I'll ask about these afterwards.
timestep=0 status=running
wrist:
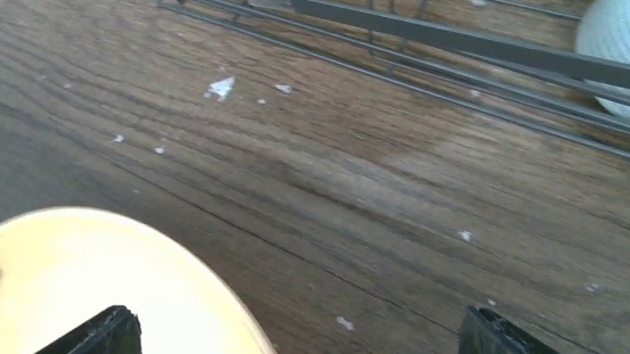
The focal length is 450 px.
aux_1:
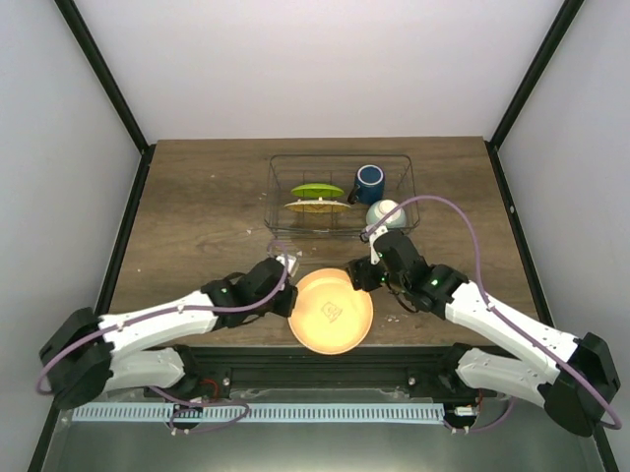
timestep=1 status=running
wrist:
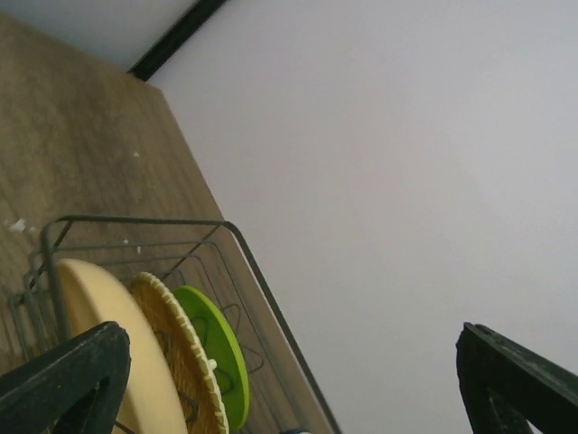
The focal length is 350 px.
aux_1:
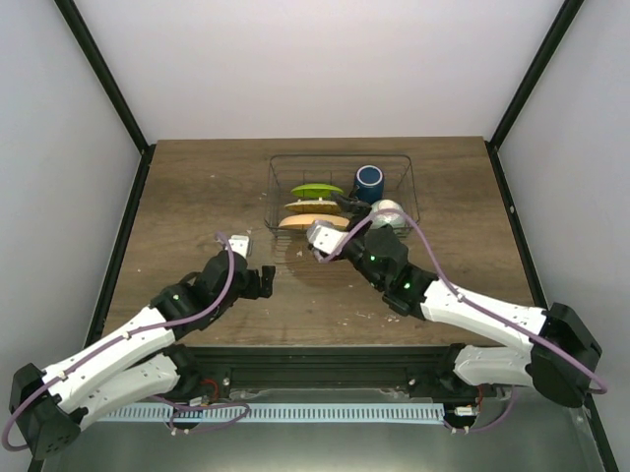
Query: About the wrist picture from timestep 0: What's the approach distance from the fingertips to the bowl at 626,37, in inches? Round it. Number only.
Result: 6
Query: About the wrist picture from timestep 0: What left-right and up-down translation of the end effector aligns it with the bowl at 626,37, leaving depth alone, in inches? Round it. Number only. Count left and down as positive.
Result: -6, -2
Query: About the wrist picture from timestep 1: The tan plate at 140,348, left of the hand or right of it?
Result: left
